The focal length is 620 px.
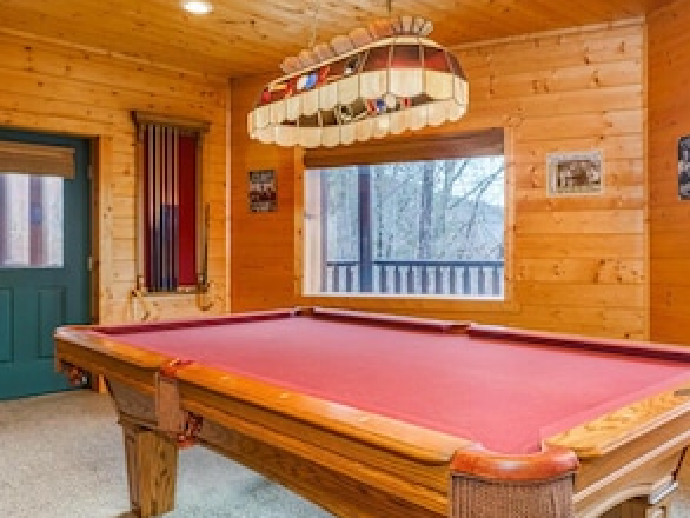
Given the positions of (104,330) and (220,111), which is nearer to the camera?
(104,330)

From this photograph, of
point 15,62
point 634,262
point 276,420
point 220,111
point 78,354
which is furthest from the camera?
point 220,111

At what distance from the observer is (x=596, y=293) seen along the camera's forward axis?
3.76m

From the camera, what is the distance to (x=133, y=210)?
4.98m

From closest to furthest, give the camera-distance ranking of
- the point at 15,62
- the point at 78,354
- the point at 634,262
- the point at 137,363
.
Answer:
the point at 137,363, the point at 78,354, the point at 634,262, the point at 15,62

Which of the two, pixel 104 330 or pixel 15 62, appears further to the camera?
pixel 15 62

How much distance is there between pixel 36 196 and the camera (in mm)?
4729

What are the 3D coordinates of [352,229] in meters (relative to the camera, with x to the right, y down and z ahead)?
(0.10, -0.26, 5.52)

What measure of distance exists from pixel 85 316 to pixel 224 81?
217 centimetres

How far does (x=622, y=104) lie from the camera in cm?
367

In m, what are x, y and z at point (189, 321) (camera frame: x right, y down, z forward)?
(-0.68, 0.28, 2.96)

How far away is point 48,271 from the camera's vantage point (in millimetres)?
4756

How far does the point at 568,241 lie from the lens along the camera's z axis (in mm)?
3869

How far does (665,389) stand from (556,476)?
0.61 meters

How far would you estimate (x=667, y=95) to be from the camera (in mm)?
3448

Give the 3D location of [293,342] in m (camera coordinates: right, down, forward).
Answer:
(-0.18, 0.32, 2.45)

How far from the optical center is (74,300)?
4.87 meters

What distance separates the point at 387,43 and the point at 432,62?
0.15 m

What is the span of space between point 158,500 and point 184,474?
434 mm

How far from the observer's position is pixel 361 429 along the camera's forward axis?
1180 millimetres

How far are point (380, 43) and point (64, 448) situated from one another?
2.83m

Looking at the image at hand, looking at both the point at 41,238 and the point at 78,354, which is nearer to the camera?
the point at 78,354

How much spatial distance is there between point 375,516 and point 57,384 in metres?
4.07
